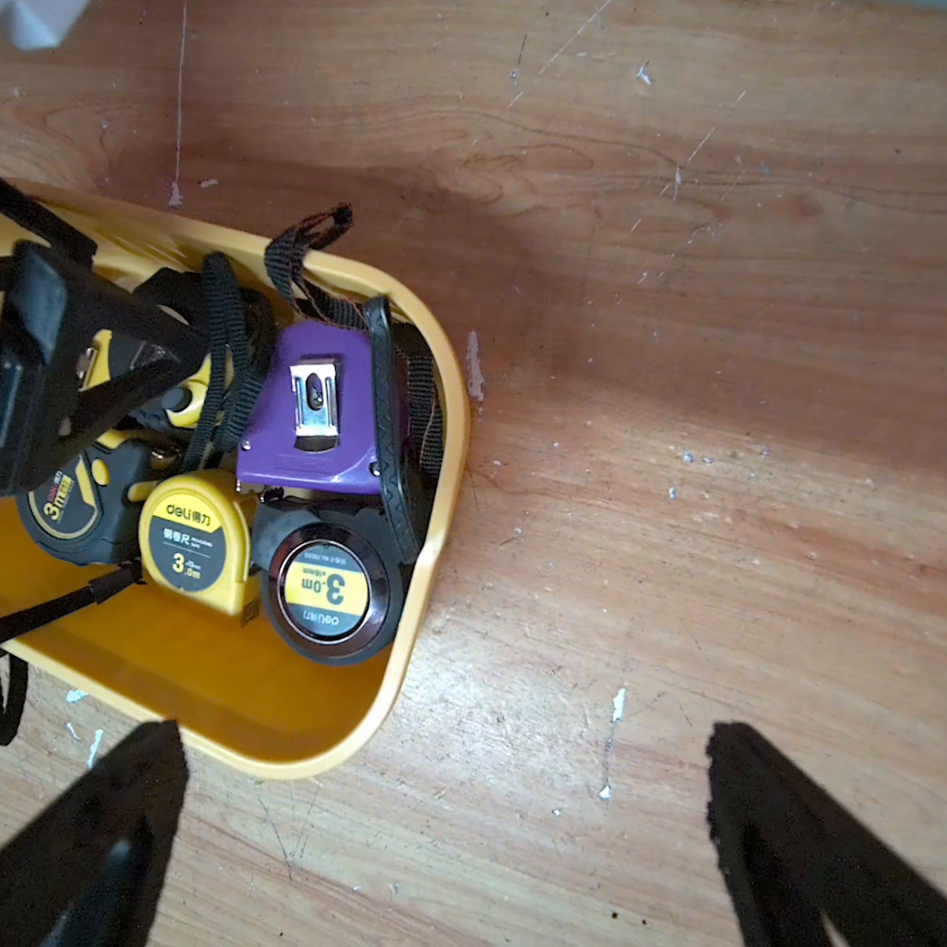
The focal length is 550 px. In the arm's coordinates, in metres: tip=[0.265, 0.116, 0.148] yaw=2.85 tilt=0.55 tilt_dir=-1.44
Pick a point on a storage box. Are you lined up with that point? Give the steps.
Storage box: at (195, 671)
Where the gripper would land: (538, 585)
Gap right in the image ≈ -0.128 m
Gap up in the image ≈ -0.029 m
Image right, in the arm's axes = (cos(yaw), sin(yaw)) = (cos(2.85), sin(2.85)) = (-0.958, 0.287)
Image up, in the arm's axes = (-sin(yaw), cos(yaw)) = (-0.287, -0.958)
Move = gap right · image right + gap up · image up = -0.128 · (-0.958, 0.287) + (-0.029) · (-0.287, -0.958) = (0.131, -0.009) m
Target = tip + move = (0.265, 0.116) + (0.131, -0.009) = (0.396, 0.107) m
Distance to move = √(0.131² + (-0.009)²) = 0.131 m
Lined up (within 0.02 m)? 0.131 ≥ 0.02, so no
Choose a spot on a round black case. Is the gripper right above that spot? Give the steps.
Round black case: at (327, 590)
Where the gripper would land: (538, 585)
Gap right in the image ≈ -0.069 m
Gap up in the image ≈ 0.005 m
Image right, in the arm's axes = (cos(yaw), sin(yaw)) = (cos(2.85), sin(2.85)) = (-0.958, 0.287)
Image up, in the arm's axes = (-sin(yaw), cos(yaw)) = (-0.287, -0.958)
Move = gap right · image right + gap up · image up = -0.069 · (-0.958, 0.287) + 0.005 · (-0.287, -0.958) = (0.065, -0.025) m
Target = tip + move = (0.265, 0.116) + (0.065, -0.025) = (0.330, 0.091) m
Distance to move = √(0.065² + (-0.025)²) = 0.070 m
Lined up (within 0.02 m)? 0.070 ≥ 0.02, so no
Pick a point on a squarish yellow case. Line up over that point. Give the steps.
Squarish yellow case: at (195, 543)
Where the gripper would land: (538, 585)
Gap right in the image ≈ -0.135 m
Gap up in the image ≈ 0.016 m
Image right, in the arm's axes = (cos(yaw), sin(yaw)) = (cos(2.85), sin(2.85)) = (-0.958, 0.287)
Image up, in the arm's axes = (-sin(yaw), cos(yaw)) = (-0.287, -0.958)
Move = gap right · image right + gap up · image up = -0.135 · (-0.958, 0.287) + 0.016 · (-0.287, -0.958) = (0.125, -0.054) m
Target = tip + move = (0.265, 0.116) + (0.125, -0.054) = (0.390, 0.062) m
Distance to move = √(0.125² + (-0.054)²) = 0.136 m
Already lined up (within 0.02 m)? 0.136 ≥ 0.02, so no
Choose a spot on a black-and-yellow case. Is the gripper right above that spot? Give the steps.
Black-and-yellow case: at (67, 500)
Where the gripper would land: (538, 585)
Gap right in the image ≈ -0.194 m
Gap up in the image ≈ 0.031 m
Image right, in the arm's axes = (cos(yaw), sin(yaw)) = (cos(2.85), sin(2.85)) = (-0.958, 0.287)
Image up, in the arm's axes = (-sin(yaw), cos(yaw)) = (-0.287, -0.958)
Move = gap right · image right + gap up · image up = -0.194 · (-0.958, 0.287) + 0.031 · (-0.287, -0.958) = (0.177, -0.085) m
Target = tip + move = (0.265, 0.116) + (0.177, -0.085) = (0.442, 0.031) m
Distance to move = √(0.177² + (-0.085)²) = 0.196 m
Lined up (within 0.02 m)? 0.196 ≥ 0.02, so no
